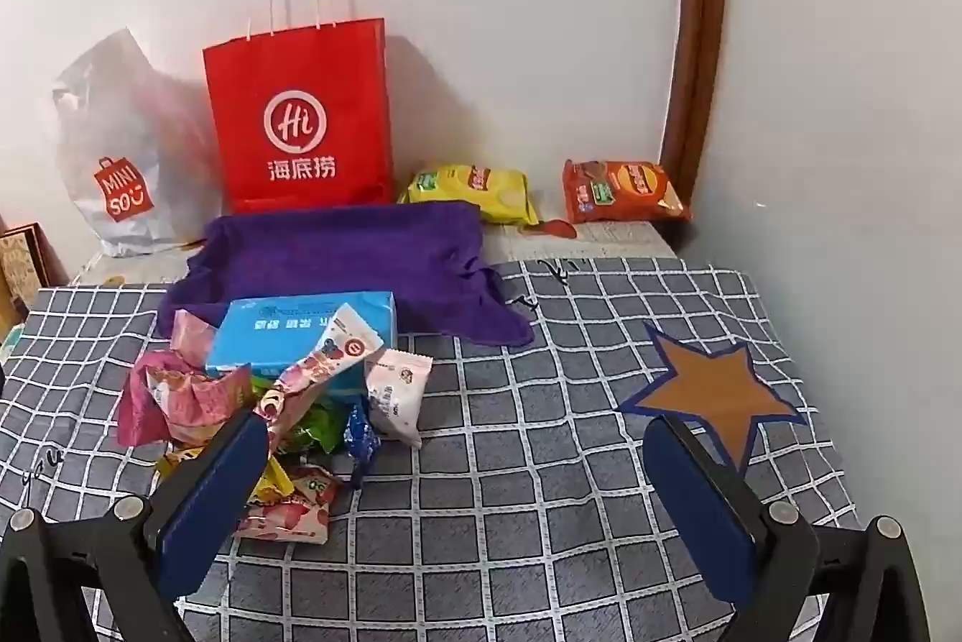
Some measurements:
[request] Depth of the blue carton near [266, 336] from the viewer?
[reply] 33.4 cm
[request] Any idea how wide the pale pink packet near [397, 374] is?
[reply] 3.9 cm
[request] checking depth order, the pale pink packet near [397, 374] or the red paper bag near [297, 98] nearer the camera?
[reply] the pale pink packet
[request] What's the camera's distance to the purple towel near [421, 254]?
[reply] 52.0 cm
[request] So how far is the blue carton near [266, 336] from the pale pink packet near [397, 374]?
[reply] 11.8 cm
